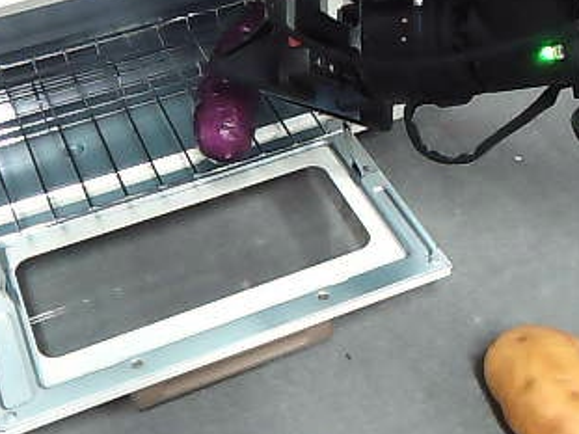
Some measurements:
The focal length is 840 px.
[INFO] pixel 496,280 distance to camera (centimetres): 58.4
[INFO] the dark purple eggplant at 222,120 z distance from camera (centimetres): 57.7
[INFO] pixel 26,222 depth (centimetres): 57.6
